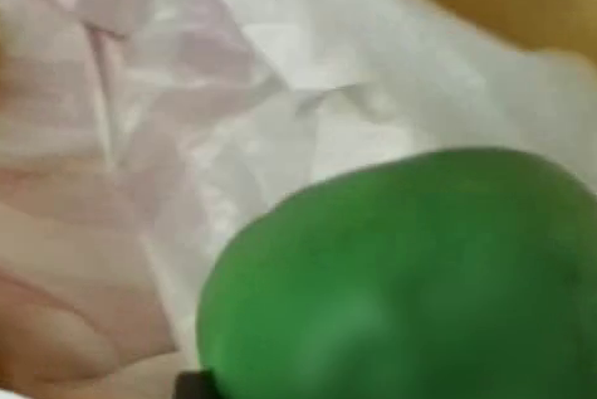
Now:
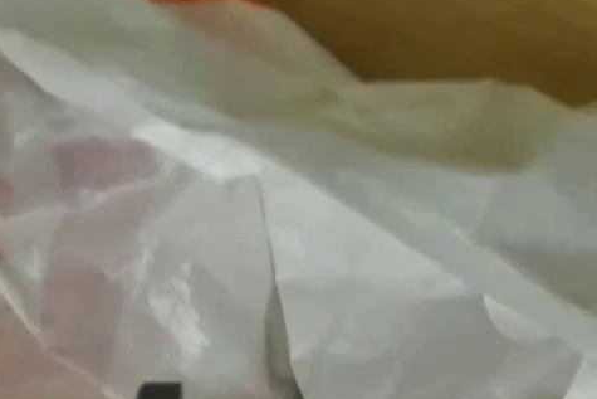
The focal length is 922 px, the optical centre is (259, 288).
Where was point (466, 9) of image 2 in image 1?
[520, 33]
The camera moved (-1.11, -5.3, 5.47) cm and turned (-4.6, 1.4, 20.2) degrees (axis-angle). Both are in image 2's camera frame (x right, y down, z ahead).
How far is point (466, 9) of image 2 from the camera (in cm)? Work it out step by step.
In image 1: (520, 33)
Lens distortion: small
Corrected for the turn = (520, 33) rotated by (4.6, -1.4, -20.2) degrees = (384, -119)
Shift in y = -119 - 9 = -128 px
Pixels from centre = -119 - 288 = -407 px
Depth = (focal length * move down - pixels from centre * move ahead) / shift = (922 * (-5.3) - (-407) * 5.47) / (-128) = (-4886.6 - (-2226.29)) / (-128) = -2660.31 / (-128) = 20.8 cm
